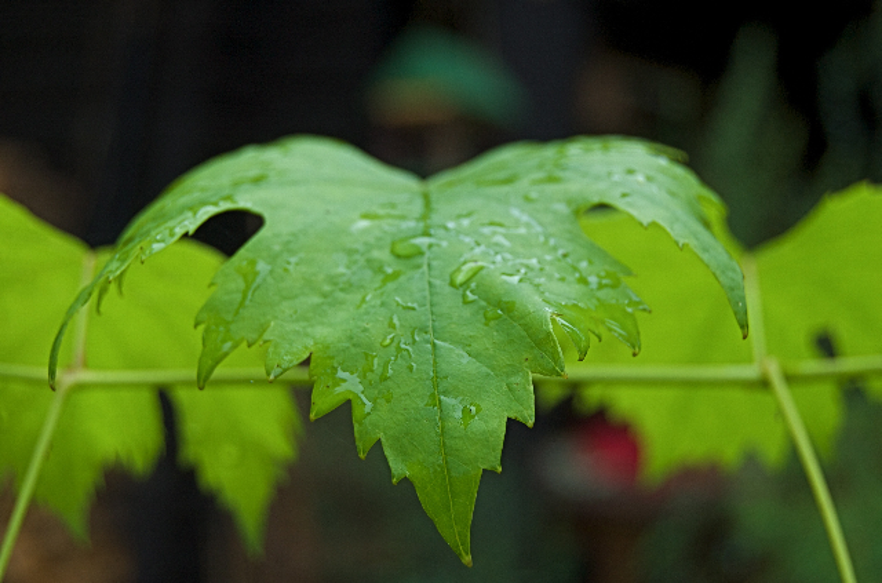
real distance the spot at x=850, y=276 to the spot at x=325, y=279	14 cm
real distance the thin stem @ x=754, y=308 to the spot at x=580, y=290	10 cm
the spot at x=580, y=290 depth estimate	16 cm
camera depth of the thin stem @ x=754, y=308	24 cm
the spot at x=325, y=279 vs the spot at x=850, y=276 nearer	the spot at x=325, y=279
camera range to the spot at x=240, y=279	16 cm
